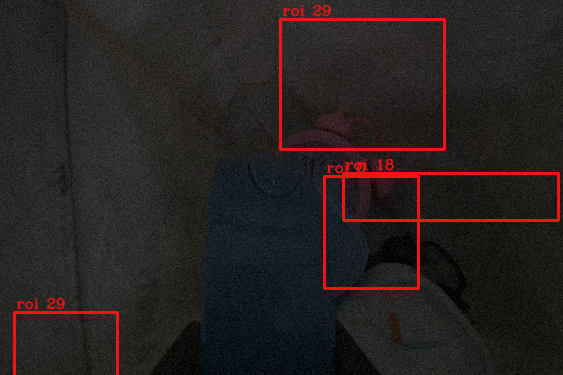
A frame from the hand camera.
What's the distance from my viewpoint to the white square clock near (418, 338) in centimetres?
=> About 16.3 cm.
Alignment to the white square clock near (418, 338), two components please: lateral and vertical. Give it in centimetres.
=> Right 10.7 cm, down 6.7 cm.
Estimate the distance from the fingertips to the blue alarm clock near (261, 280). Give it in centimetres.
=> About 3.7 cm.
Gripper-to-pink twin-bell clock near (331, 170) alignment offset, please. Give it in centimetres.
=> Right 6.1 cm, up 1.2 cm.
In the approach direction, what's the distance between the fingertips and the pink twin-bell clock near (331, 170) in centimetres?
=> About 14.4 cm.
